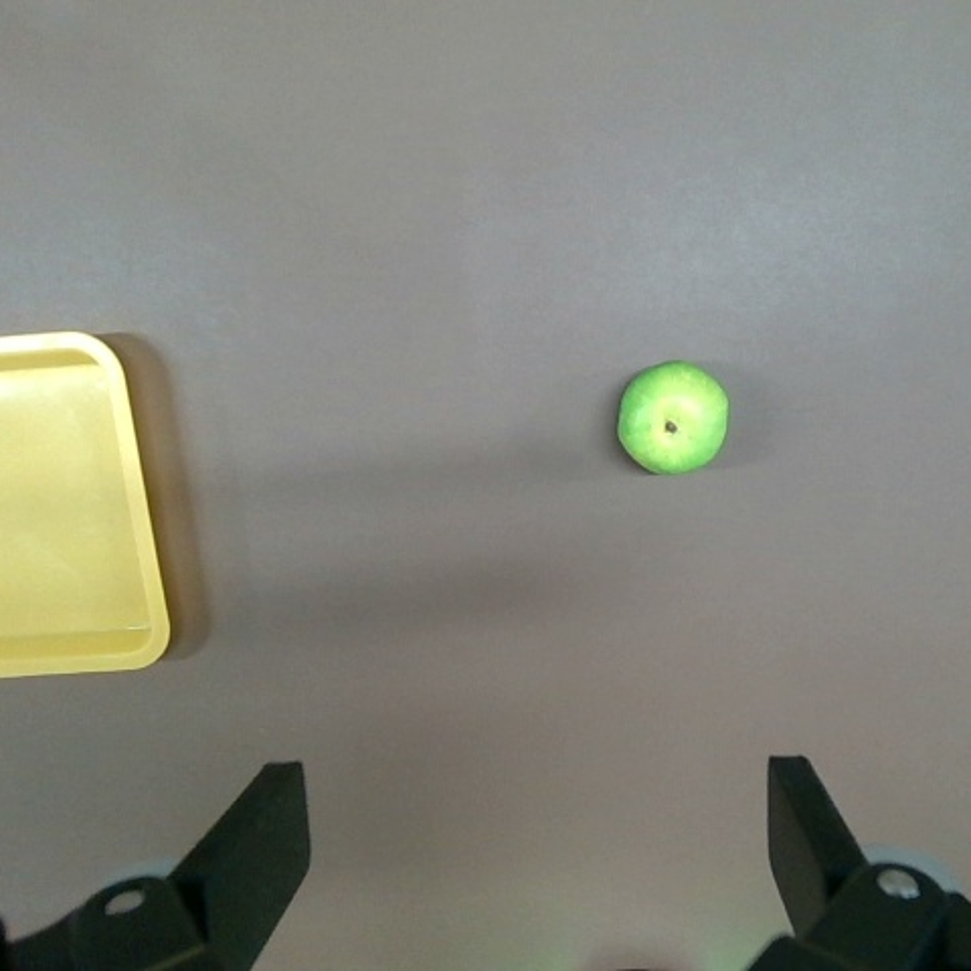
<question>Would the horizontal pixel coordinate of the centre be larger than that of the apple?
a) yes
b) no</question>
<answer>b)</answer>
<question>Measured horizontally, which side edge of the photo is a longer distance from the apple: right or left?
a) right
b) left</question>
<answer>b)</answer>
